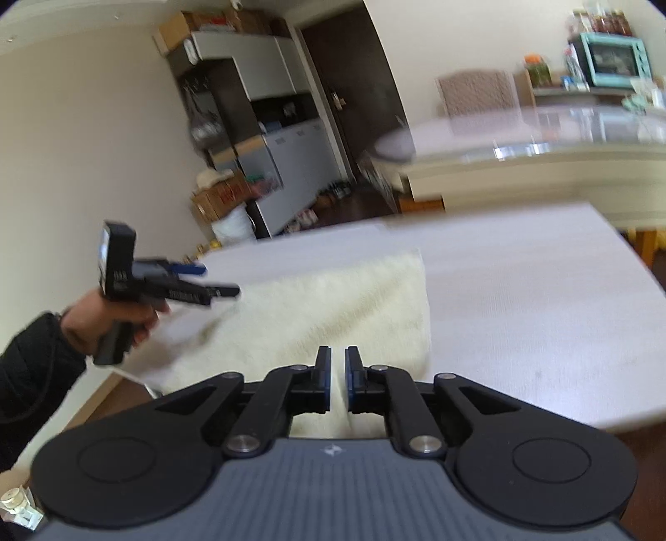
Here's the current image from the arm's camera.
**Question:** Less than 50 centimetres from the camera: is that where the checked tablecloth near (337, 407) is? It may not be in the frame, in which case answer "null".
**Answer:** null

**Question:** At which pixel can you see the towel, and how far away, in cm? It may not be in the frame, in which case answer "null".
**Answer:** (333, 308), 32.6 centimetres

**Question:** What's the range from the camera to point (147, 270)?
**Answer:** 32.7 centimetres.

